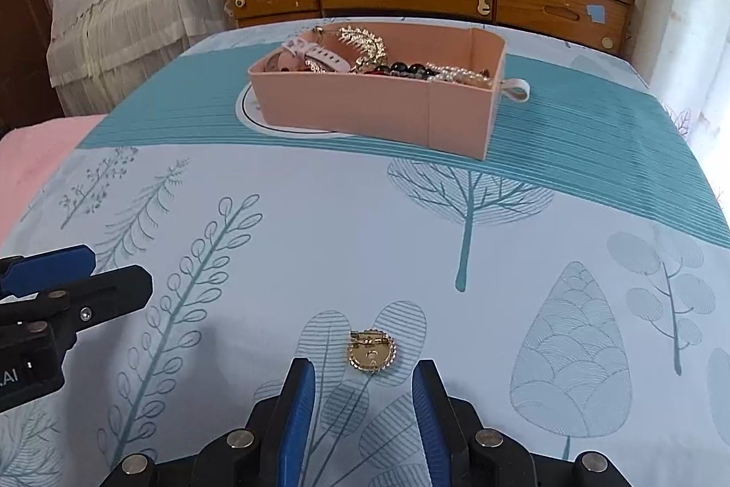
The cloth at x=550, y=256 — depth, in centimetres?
I'd say 16.1 cm.

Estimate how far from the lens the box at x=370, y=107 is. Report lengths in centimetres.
20.8 cm, roughly.

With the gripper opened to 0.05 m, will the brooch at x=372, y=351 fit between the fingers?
yes

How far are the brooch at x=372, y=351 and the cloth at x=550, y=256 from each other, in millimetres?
Approximately 99 mm.

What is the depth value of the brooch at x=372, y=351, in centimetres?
Its depth is about 14.0 cm.

